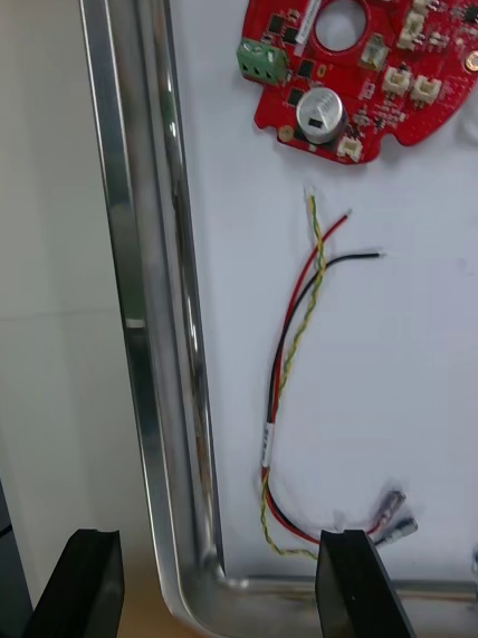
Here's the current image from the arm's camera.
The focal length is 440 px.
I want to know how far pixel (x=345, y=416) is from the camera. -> The depth is 8.1 inches.
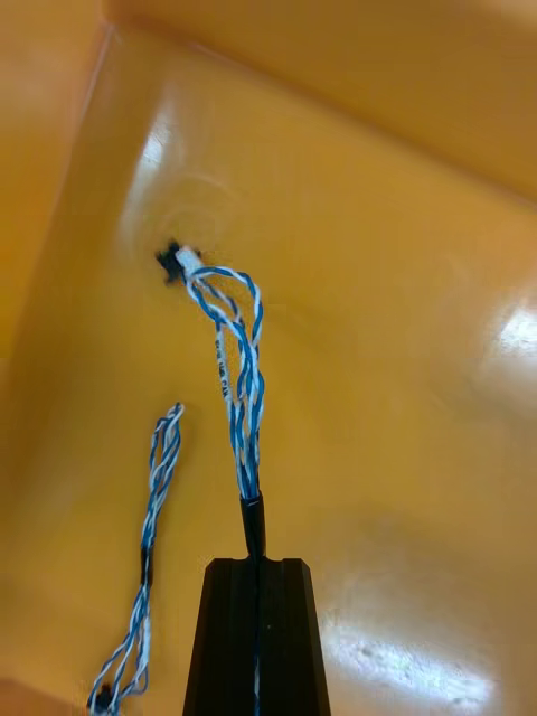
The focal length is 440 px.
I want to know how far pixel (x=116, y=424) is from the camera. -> The depth is 6.5 inches.
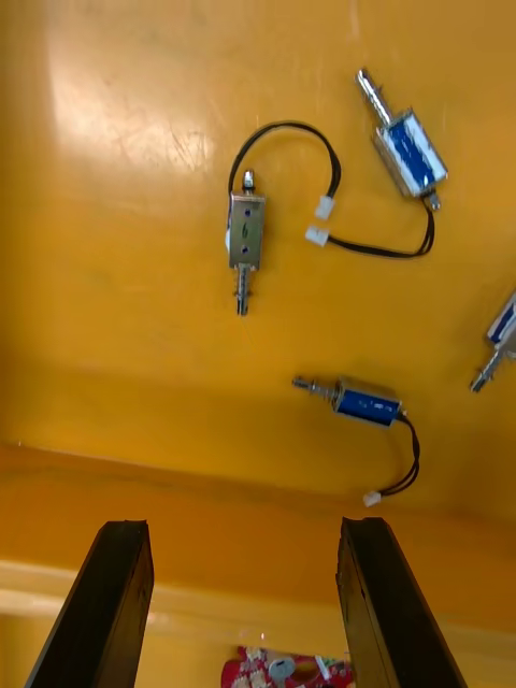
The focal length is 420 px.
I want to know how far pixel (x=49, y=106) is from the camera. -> The depth is 6.7 inches.
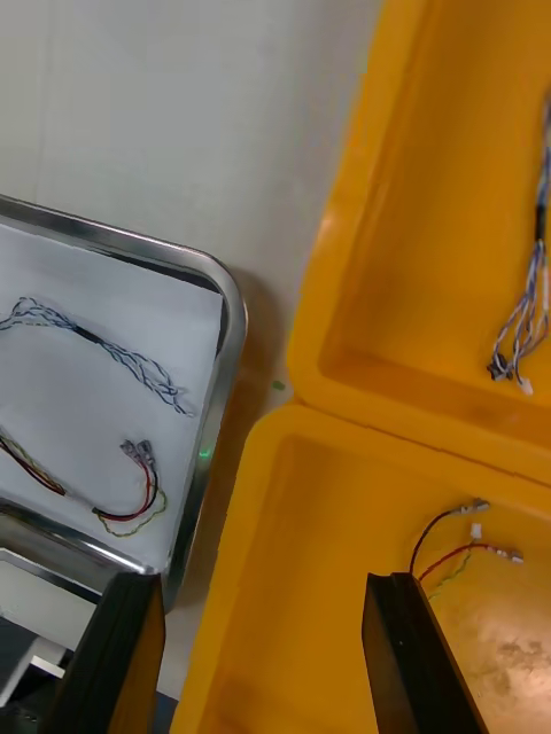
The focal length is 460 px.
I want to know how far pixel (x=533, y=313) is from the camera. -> The depth is 9.4 inches.
